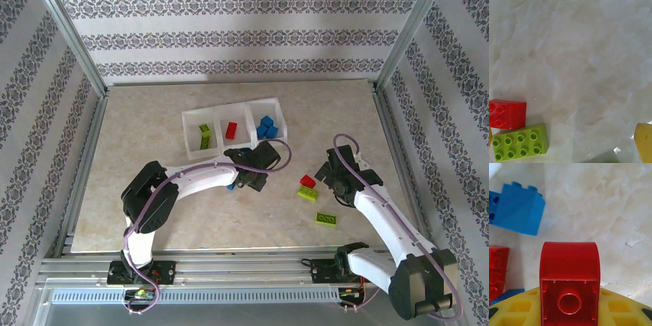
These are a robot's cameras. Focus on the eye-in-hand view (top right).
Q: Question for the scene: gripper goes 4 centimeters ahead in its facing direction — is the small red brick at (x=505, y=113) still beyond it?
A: yes
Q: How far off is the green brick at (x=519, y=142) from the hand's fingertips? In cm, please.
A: 9.6
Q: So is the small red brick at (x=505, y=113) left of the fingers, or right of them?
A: left
